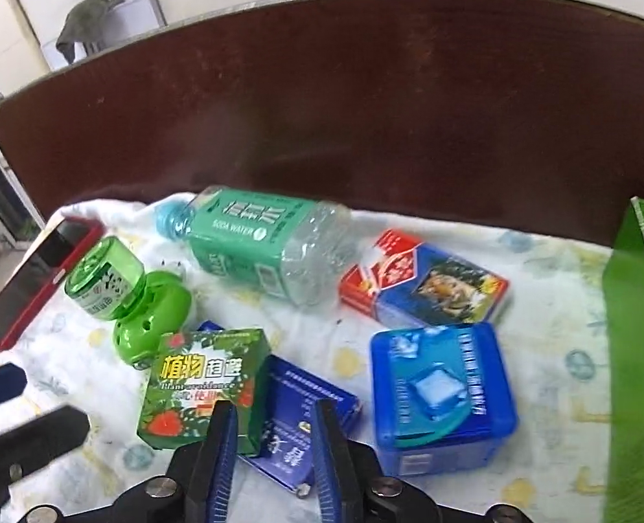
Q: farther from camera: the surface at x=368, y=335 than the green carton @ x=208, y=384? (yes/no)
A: Yes.
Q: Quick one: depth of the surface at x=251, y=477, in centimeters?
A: 17.8 centimeters.
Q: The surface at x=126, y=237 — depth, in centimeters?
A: 34.9 centimeters.
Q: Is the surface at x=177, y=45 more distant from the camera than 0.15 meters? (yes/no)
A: Yes.
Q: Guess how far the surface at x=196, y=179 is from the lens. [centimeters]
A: 30.3 centimeters.
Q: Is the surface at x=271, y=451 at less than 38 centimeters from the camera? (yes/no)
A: Yes.
